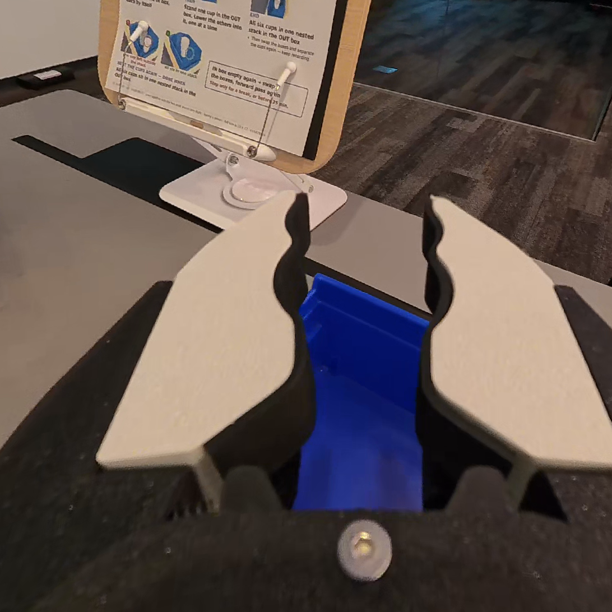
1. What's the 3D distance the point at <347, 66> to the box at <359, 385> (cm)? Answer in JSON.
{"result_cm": 28.8}
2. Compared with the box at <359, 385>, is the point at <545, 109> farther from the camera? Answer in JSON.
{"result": true}
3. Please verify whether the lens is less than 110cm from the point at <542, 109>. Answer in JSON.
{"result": false}
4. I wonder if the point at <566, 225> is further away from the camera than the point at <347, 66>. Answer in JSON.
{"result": true}
